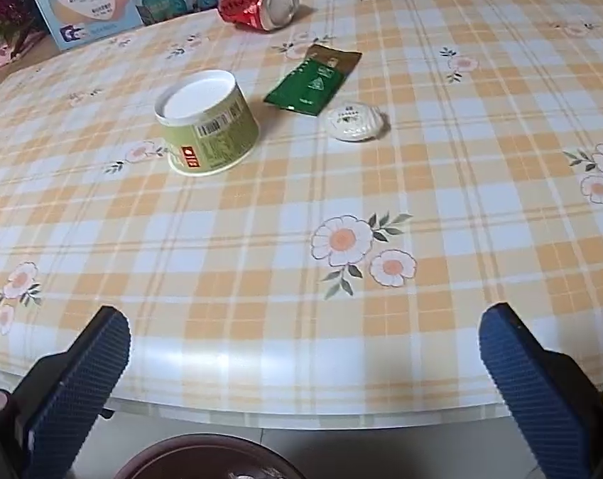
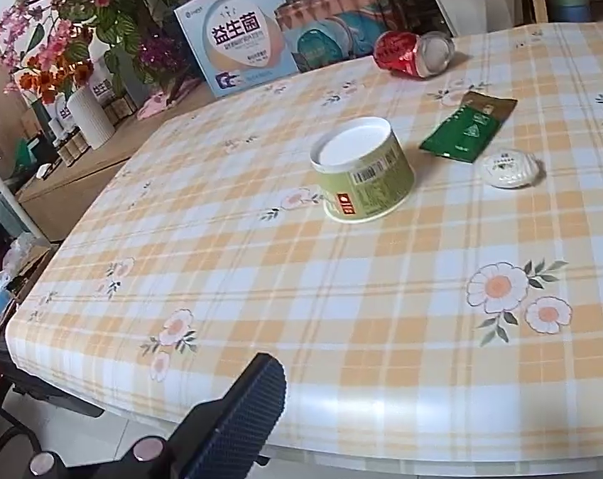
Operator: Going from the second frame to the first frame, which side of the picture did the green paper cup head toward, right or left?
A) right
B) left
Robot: B)
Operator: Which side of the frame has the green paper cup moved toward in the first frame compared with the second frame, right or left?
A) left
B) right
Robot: A)
